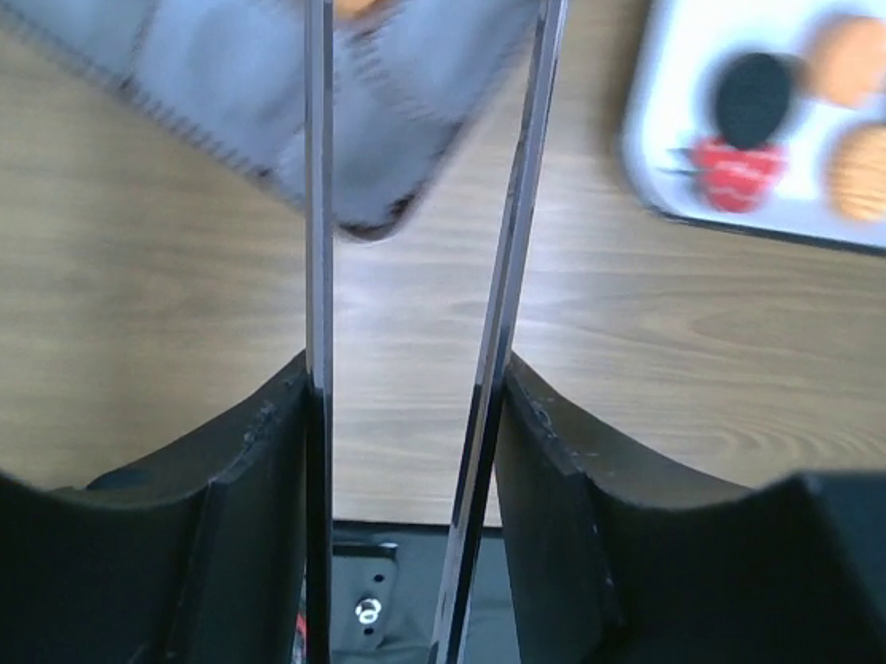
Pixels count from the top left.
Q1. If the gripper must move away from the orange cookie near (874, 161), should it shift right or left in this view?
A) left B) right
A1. A

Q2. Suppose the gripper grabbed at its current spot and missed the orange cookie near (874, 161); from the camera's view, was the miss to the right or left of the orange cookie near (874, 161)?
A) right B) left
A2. B

